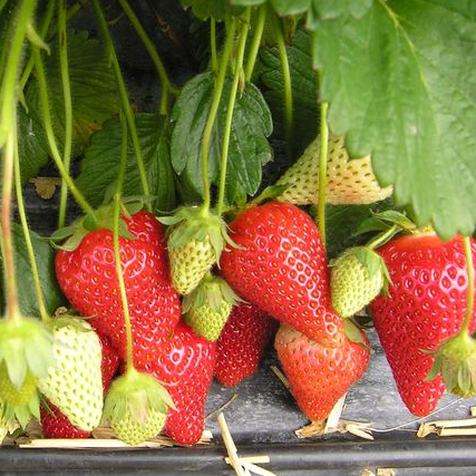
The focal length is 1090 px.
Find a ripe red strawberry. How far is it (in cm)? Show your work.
Location: (426, 308)
Opposite edges: (406, 404), (443, 242)
Size in pixels = √((443 − 406)² + (404 − 242)²) = 166 px
Physical size ≈ 4.9 cm
Depth = focal length × physical size / size in pixels = 1090 × 4.9 / 166 = 32.2 cm
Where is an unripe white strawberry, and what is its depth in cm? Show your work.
Location: (337, 176)
Opposite edges: (283, 174), (391, 188)
Size in pixels = √((391 − 283)² + (188 − 174)²) = 109 px
Physical size ≈ 3.3 cm
Depth = focal length × physical size / size in pixels = 1090 × 3.3 / 109 = 33.0 cm
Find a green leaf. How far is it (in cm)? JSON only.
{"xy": [465, 77], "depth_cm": 26.9}
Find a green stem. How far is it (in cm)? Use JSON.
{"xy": [138, 34], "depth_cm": 35.8}
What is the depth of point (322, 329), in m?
0.331
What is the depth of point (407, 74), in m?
0.268
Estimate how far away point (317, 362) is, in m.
0.342
